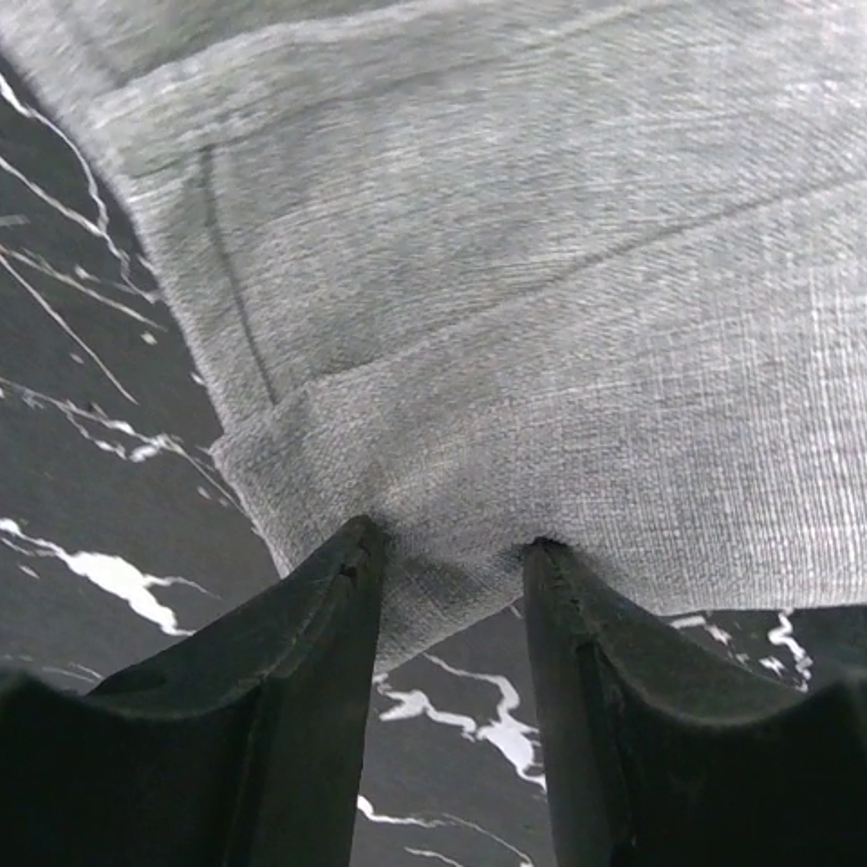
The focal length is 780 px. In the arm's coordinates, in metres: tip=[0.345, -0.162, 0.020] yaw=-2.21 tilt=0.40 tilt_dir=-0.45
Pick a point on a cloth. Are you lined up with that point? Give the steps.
Cloth: at (727, 289)
Spot straight below the gripper: (448, 533)
Gap right in the picture ≈ 0.045 m
Gap up in the picture ≈ 0.048 m
Picture right, in the arm's axes = (cos(yaw), sin(yaw)) = (cos(-2.21), sin(-2.21)) = (-0.597, -0.803)
Picture up, in the arm's axes = (-sin(yaw), cos(yaw)) = (0.803, -0.597)
Move = gap right × picture right + gap up × picture up = 0.045 × (-0.597, -0.803) + 0.048 × (0.803, -0.597) = (0.012, -0.065) m
New position = tip + move = (0.345, -0.162) + (0.012, -0.065) = (0.357, -0.227) m
Distance to move = √(0.012² + (-0.065)²) = 0.066 m
Lined up (within 0.02 m)? 0.066 ≥ 0.02, so no
